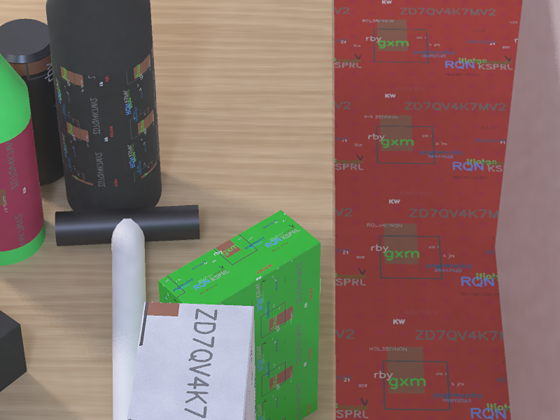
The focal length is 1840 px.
farther from camera: the point at column 1, row 365 than the point at column 295, row 35? Write 1 for yes and 0 for no.

0

Estimate the distance between the camera and the point at column 267, row 160. Answer in meters. Digits only.

1.49

In three-dimensional space, how far apart are the hammer at column 127, row 271 and the point at column 295, row 35 (meters)? Digits only.

0.34

What depth does the camera see the hammer at column 127, row 271 at (meters)? Digits only.

1.37

How far does the point at column 27, row 192 lie from the point of view of this shot (meters)? Digits only.

1.37

Estimate how far from the lens the point at column 94, row 117 is. Answer in meters. Digits only.

1.37

